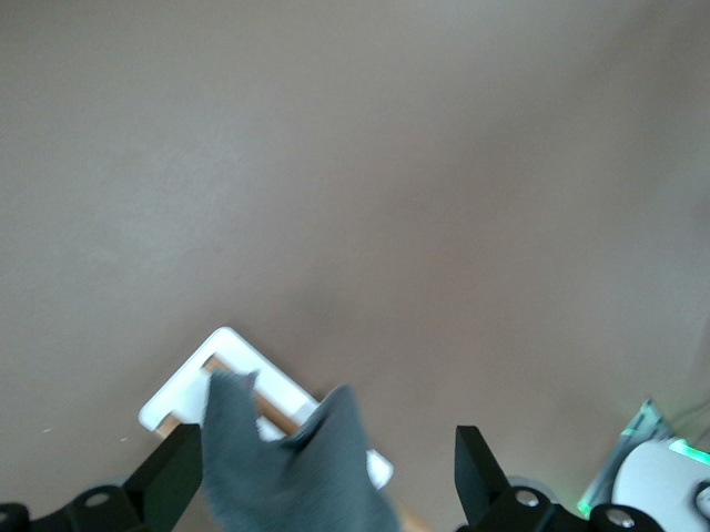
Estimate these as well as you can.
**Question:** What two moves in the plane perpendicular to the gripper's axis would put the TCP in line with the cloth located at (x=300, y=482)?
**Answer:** 2.7 cm to the left, 8.2 cm down.

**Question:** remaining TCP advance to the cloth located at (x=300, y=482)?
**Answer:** Roughly 10.1 cm.

